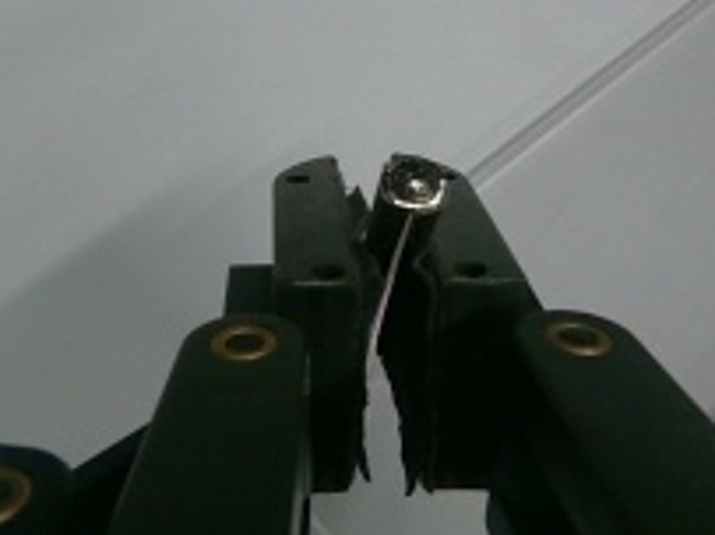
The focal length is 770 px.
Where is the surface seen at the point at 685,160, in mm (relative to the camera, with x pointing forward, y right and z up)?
(174, 73, 24)

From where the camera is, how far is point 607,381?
72mm

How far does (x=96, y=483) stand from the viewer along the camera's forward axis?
2.59 inches

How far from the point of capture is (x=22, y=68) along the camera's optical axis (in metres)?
0.128

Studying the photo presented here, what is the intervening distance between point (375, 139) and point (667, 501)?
10.2cm

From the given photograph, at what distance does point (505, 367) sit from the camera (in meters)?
0.082

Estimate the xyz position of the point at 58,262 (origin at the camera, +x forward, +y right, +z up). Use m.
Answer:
(0.121, -0.048, 0.001)

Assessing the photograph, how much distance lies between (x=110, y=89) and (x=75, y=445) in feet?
0.202

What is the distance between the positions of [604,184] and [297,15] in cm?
7.3

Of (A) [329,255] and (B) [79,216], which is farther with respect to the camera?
(B) [79,216]

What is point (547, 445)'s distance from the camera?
0.231 ft

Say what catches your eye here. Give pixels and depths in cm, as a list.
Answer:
- thin metal pin (413, 188): 9.3 cm

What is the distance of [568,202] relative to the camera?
15.9 centimetres

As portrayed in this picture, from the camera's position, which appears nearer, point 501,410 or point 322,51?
point 501,410

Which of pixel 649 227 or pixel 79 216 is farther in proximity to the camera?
pixel 649 227

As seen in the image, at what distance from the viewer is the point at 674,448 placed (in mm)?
63

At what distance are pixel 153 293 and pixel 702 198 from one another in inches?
4.77

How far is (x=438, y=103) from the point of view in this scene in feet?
0.512
